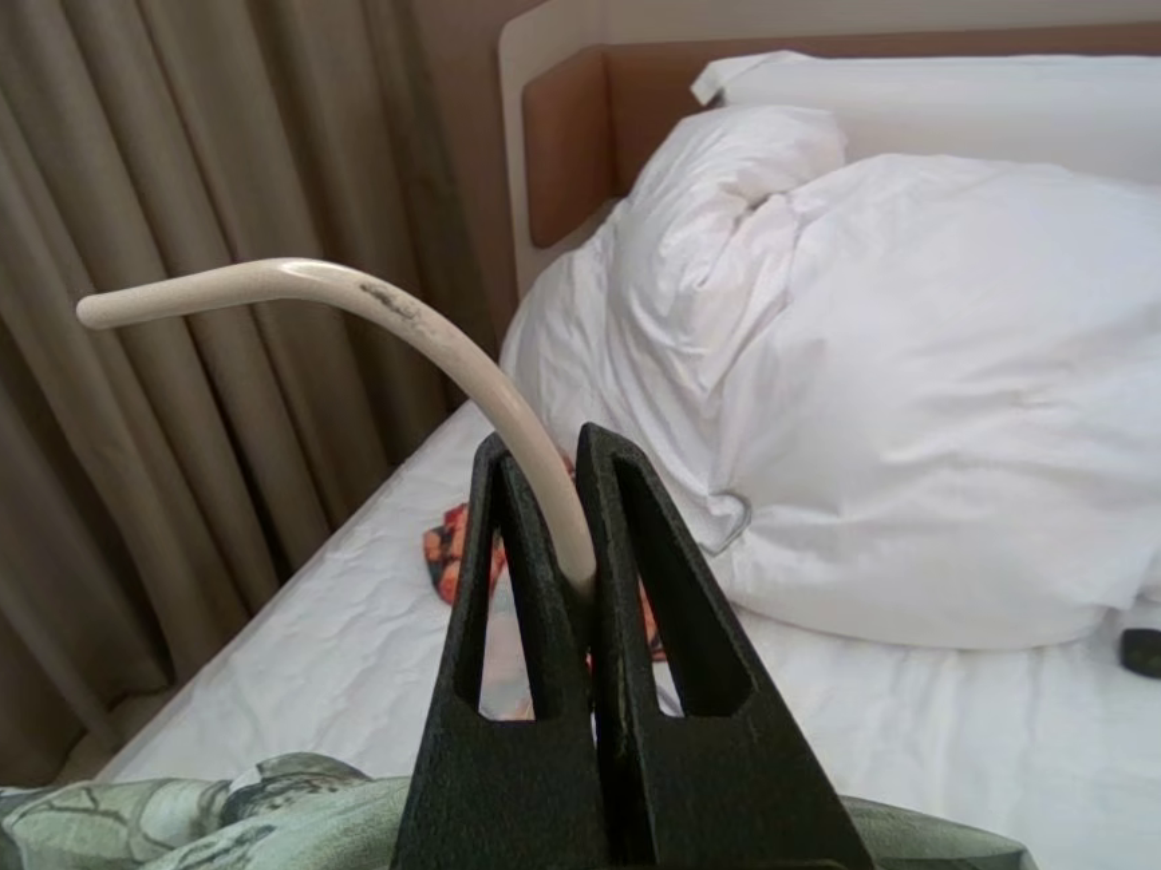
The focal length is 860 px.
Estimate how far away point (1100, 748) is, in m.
0.84
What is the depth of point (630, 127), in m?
1.66
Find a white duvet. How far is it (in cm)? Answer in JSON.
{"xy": [967, 372], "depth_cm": 89.2}
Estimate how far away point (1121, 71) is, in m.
1.15
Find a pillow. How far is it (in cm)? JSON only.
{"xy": [1140, 118], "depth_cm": 112.7}
